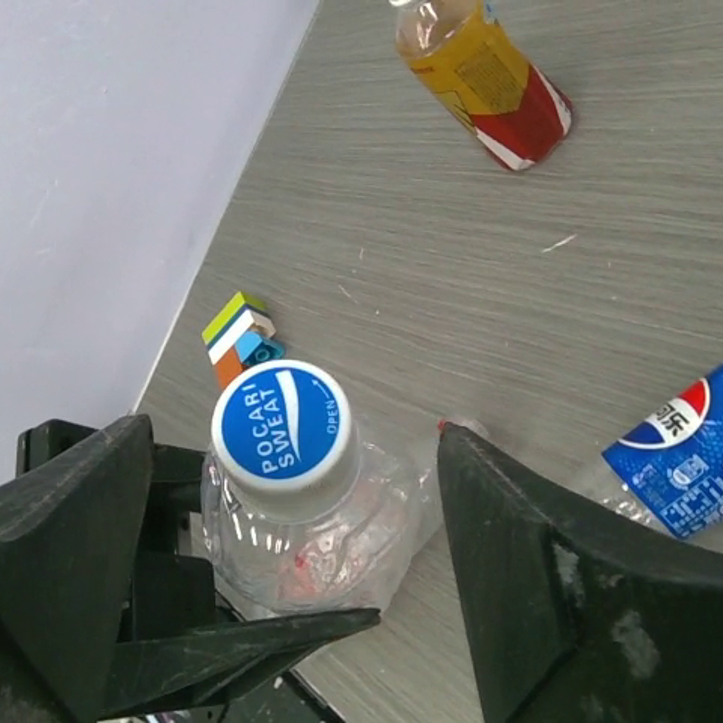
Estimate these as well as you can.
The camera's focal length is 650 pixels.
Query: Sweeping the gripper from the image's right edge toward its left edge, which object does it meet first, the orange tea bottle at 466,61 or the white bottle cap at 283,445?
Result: the orange tea bottle
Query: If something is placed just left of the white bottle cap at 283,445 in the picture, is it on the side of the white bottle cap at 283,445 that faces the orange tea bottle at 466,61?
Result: no
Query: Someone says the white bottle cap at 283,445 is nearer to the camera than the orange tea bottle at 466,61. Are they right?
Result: yes
